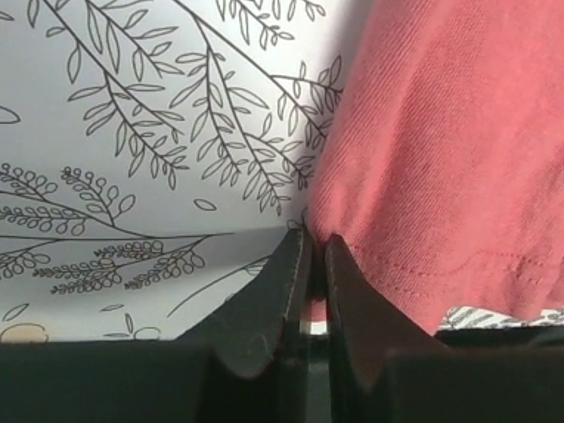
Please tell me the depth of the point at (74, 56) as seen from the camera.
1) 10.3 cm
2) 19.6 cm
3) 5.5 cm
4) 2.9 cm
=> 1) 10.3 cm
What distance is the point at (28, 314) from the camera at?
1) 13.9 cm
2) 30.5 cm
=> 1) 13.9 cm
Between the point at (74, 56) and the point at (28, 314), what's the distance?
1) 6.6 cm
2) 3.2 cm
3) 0.7 cm
4) 1.5 cm
=> 1) 6.6 cm
Estimate the true distance between the point at (468, 52) and the point at (30, 78).
1) 9.1 cm
2) 16.8 cm
=> 1) 9.1 cm
Which object lies further away from the lens, the point at (353, 102) or the point at (148, 313)?
1) the point at (353, 102)
2) the point at (148, 313)
=> 2) the point at (148, 313)
Is the gap between the camera and the point at (468, 52) smaller than 7 cm?
1) No
2) Yes
=> 1) No
So how far away from us is the point at (30, 78) in this picture?
1) 10.4 cm
2) 14.9 cm
=> 1) 10.4 cm
